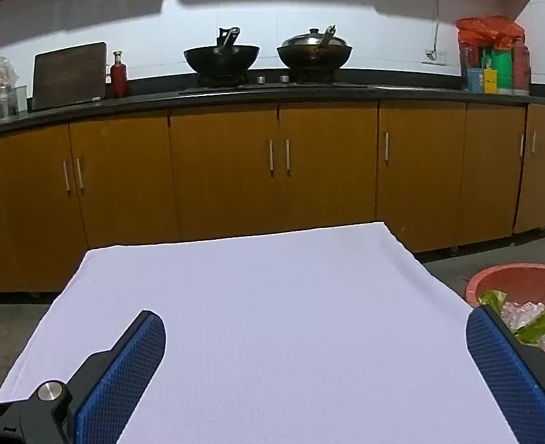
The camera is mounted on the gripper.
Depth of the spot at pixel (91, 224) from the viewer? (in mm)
The depth is 1247 mm.
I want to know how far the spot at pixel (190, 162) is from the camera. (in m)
Estimated at 1.232 m.
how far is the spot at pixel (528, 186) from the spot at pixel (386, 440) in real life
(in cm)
I get 170.8 cm.
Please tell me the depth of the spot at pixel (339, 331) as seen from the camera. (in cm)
Its depth is about 40.4 cm.
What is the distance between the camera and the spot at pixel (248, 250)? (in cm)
Approximately 62.6 cm.
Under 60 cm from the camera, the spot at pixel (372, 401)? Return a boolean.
true
